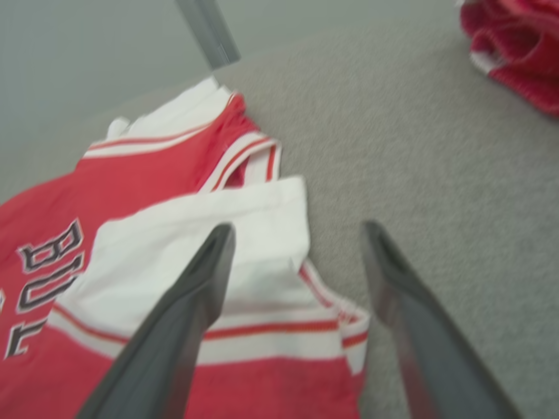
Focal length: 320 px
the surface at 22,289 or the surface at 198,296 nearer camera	The surface at 198,296.
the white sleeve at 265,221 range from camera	6.9 in.
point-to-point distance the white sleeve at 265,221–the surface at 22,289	7.4 in.
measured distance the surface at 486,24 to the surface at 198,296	9.6 in.
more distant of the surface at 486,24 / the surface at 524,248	The surface at 486,24.
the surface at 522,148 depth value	6.3 in.
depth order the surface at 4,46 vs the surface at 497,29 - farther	The surface at 4,46.
